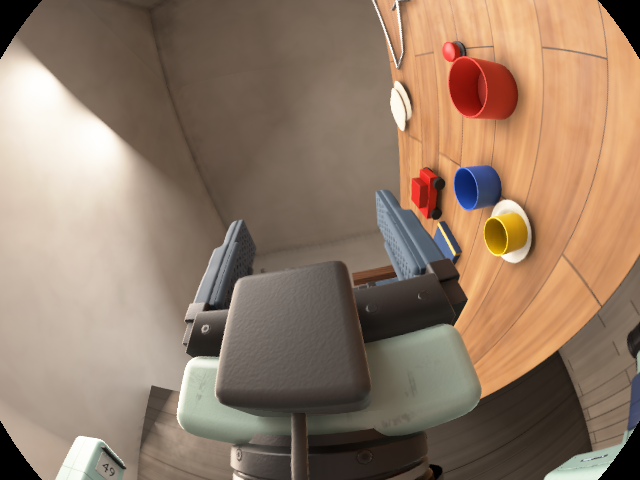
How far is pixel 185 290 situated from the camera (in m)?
1.613

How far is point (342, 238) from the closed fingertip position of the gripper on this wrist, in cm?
267.0

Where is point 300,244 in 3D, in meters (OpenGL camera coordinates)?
(-0.250, -0.058, -2.829)

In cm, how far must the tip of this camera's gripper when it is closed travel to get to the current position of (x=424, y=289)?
10.4

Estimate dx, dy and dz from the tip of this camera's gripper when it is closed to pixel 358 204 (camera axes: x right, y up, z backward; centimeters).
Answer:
(45.2, 39.7, -235.9)

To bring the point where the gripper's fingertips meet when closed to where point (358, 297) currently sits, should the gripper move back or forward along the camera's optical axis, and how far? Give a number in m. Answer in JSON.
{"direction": "back", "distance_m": 0.086}

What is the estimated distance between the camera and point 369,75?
163.5cm

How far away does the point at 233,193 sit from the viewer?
91.25 inches

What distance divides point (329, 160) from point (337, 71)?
3.008 feet

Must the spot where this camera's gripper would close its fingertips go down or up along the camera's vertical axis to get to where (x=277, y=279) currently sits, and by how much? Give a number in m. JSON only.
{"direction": "down", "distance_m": 0.024}

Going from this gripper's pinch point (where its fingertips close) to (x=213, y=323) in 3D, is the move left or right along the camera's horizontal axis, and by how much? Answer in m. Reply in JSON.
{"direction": "left", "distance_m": 0.034}

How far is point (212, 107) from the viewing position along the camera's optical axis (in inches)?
67.32

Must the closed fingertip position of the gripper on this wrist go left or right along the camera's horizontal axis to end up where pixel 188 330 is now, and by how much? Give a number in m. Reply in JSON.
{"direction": "left", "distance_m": 0.054}

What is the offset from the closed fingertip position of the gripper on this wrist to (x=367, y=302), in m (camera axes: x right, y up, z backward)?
(0.021, -0.034, 0.088)

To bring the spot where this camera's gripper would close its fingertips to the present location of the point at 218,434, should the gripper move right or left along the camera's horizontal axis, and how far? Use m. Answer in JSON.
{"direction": "left", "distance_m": 0.023}

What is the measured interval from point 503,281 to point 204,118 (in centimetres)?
245.2

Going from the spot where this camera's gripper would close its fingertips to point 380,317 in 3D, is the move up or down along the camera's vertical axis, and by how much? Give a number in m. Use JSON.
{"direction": "down", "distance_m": 0.038}

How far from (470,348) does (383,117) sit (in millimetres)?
2103

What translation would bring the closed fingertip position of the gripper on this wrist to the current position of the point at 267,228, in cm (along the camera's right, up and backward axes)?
(-63.3, 12.6, -248.6)

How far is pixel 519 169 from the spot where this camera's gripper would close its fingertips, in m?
0.341
